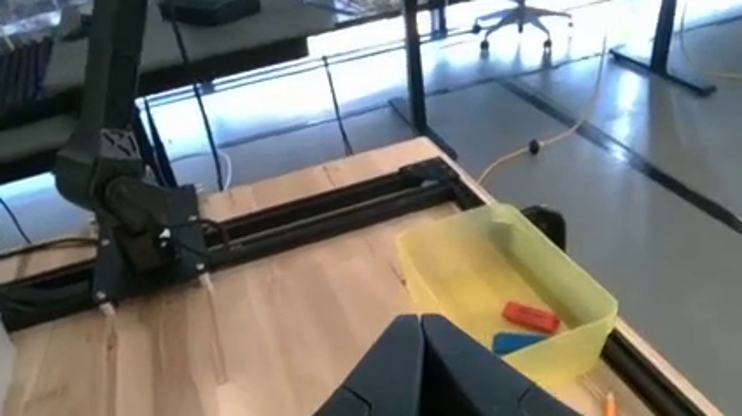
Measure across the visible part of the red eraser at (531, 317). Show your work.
Physical size ≈ 5.0 cm
Edges: (505, 310), (559, 325)
Size in pixels = √((559 - 505)² + (325 - 310)²) = 56 px
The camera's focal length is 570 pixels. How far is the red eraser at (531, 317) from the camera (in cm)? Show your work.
Distance = focal length · physical size / size in pixels = 570 · 5.0 / 56 = 50.9 cm
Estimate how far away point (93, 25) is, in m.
0.55
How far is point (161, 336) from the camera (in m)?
0.58
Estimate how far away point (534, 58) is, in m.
3.58
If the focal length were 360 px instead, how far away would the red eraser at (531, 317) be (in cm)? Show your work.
Distance = focal length · physical size / size in pixels = 360 · 5.0 / 56 = 32.1 cm
